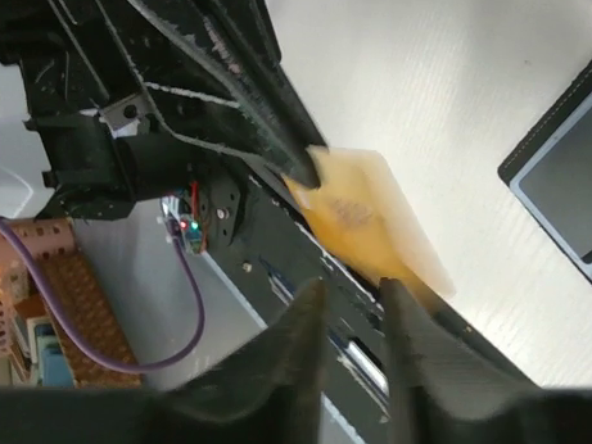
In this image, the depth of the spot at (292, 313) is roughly 12 centimeters.
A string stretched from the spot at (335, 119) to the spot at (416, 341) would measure 31 centimeters.
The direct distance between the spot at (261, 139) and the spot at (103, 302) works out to 73 centimeters.
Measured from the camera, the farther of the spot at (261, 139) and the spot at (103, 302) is the spot at (103, 302).
